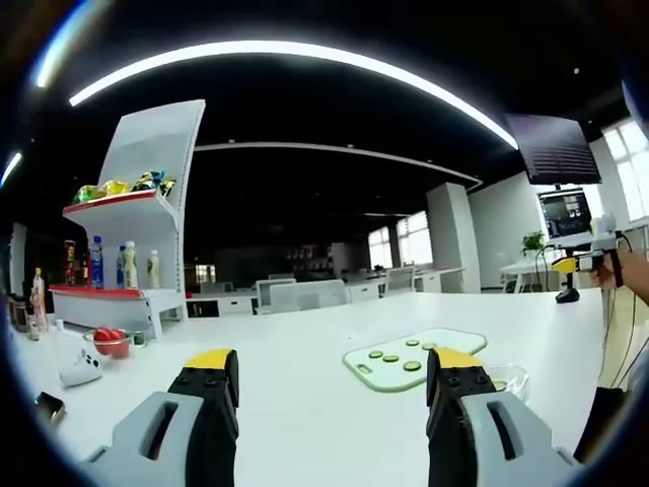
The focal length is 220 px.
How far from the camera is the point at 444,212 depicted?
13.434 ft

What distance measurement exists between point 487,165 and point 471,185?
2.606 feet

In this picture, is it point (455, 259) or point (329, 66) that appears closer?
point (329, 66)

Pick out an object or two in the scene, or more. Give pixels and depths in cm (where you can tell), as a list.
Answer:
- white display shelf (143, 213)
- long white table (304, 335): 63.2 cm

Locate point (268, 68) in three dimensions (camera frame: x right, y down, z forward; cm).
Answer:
(-62.9, -179.0, 152.4)

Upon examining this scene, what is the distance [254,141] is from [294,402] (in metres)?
2.92

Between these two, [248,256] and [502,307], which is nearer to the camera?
[502,307]

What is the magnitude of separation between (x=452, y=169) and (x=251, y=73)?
148.63 inches

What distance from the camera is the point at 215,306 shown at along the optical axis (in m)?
2.18

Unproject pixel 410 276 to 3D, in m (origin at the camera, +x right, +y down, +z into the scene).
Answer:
(1.072, 0.397, 2.752)

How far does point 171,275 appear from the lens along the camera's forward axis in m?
0.80

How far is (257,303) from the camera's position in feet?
7.63

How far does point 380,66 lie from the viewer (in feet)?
4.14

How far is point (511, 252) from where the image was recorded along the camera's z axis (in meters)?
3.42

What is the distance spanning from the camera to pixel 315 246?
4.54 metres

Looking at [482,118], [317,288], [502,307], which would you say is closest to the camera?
[502,307]

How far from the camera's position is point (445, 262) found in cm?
412.5

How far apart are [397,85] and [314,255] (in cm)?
348.7
